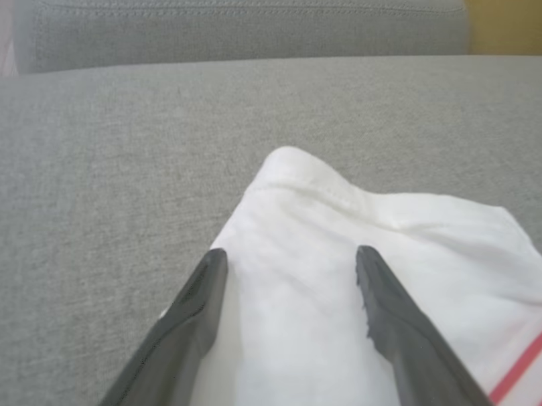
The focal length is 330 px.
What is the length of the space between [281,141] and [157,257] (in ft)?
0.251

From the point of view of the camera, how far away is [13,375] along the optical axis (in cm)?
8.4

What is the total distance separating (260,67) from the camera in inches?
7.91

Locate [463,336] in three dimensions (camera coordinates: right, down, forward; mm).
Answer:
(59, 41, 93)

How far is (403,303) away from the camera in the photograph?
0.078 metres

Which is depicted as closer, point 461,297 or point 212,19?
point 461,297

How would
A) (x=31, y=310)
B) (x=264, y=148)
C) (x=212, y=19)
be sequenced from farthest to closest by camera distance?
(x=212, y=19)
(x=264, y=148)
(x=31, y=310)

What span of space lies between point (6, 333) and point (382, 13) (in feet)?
1.446

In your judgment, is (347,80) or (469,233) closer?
(469,233)

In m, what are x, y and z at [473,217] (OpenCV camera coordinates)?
(0.075, 0.005, 0.116)

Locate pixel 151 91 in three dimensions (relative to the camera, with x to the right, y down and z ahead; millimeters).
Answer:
(-61, -56, 174)

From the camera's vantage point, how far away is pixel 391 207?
122mm

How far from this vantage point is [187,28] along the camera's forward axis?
1.080ft

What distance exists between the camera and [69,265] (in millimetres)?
105

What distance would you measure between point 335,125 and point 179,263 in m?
0.103

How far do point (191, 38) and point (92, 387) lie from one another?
0.327 m

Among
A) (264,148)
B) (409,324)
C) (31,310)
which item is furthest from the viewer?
(264,148)

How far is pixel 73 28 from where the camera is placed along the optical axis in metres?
0.309

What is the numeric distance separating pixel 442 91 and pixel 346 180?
0.112 metres

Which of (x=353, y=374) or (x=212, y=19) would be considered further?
(x=212, y=19)

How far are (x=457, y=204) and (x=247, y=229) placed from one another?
0.079 metres

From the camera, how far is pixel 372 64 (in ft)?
0.712

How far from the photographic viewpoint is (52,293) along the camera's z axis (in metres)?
0.099
